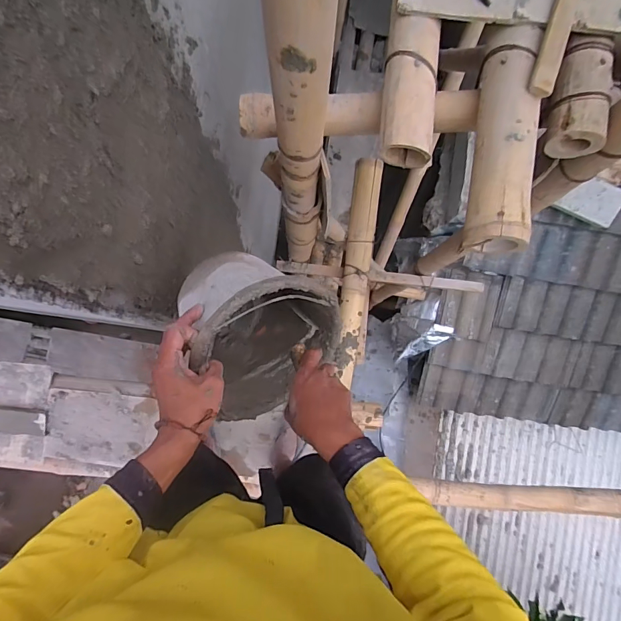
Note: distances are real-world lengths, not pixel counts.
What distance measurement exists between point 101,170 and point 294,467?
0.953 metres

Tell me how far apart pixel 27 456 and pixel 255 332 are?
111.6 centimetres

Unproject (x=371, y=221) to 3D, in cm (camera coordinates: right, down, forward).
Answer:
(21.3, -31.1, 137.0)

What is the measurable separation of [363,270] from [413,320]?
3.758 feet

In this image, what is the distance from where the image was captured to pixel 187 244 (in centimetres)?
71.2

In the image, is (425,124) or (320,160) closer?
(425,124)

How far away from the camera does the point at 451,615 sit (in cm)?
31.4

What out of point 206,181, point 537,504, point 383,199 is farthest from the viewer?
point 383,199

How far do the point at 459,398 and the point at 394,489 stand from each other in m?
2.247

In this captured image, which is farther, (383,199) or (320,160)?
(383,199)

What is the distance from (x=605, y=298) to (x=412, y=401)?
1.215 meters

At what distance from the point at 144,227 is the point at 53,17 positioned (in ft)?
0.780

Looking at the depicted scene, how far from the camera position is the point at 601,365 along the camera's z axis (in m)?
2.220

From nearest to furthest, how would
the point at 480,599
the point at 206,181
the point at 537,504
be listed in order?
the point at 480,599
the point at 206,181
the point at 537,504

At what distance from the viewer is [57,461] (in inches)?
50.89

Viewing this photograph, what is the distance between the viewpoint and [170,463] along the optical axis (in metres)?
0.385

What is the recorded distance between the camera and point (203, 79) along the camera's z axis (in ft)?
2.225

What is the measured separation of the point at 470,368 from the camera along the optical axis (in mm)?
2311

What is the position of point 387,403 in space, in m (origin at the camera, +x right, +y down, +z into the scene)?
(0.511, 0.618, 2.619)

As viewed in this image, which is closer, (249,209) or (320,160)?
(320,160)

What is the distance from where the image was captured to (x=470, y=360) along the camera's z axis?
7.543ft

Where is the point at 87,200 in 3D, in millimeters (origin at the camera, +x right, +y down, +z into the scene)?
(-214, -106, 377)

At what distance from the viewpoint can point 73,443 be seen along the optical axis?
1.271m
